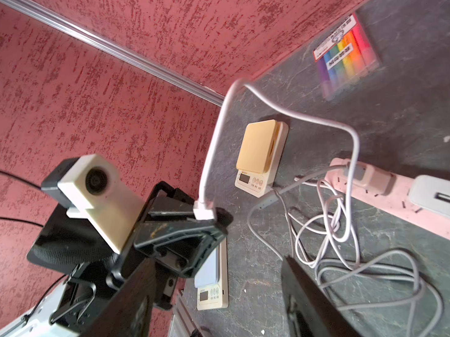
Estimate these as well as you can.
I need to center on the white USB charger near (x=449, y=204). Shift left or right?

right

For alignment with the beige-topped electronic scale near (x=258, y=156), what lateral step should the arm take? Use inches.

right 4.0

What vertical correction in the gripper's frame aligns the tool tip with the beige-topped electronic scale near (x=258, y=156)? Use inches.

down 5.5

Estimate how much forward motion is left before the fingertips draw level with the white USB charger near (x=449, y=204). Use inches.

2.7

